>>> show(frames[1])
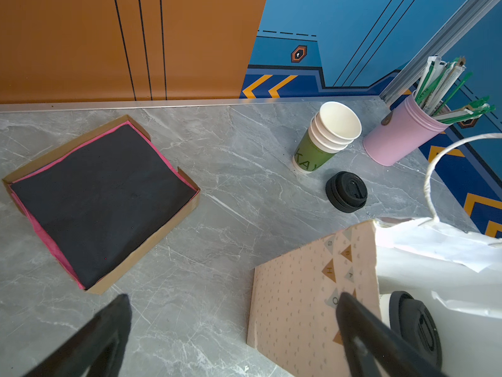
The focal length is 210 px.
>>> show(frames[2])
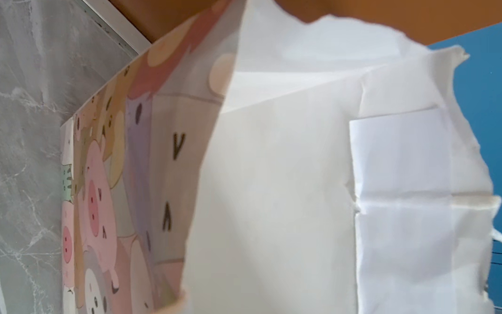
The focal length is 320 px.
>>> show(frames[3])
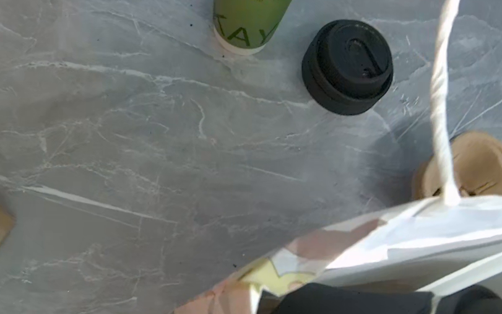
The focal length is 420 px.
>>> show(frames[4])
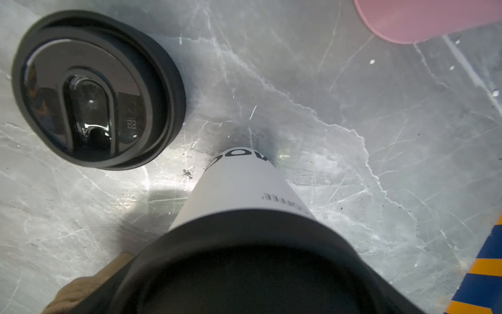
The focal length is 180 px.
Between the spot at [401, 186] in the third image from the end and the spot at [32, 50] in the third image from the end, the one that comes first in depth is the spot at [401, 186] in the third image from the end.
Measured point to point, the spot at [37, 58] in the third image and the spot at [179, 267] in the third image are 0.229 metres apart.
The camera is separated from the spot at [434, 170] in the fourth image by 0.171 metres.
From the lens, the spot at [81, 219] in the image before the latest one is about 0.348 metres away.
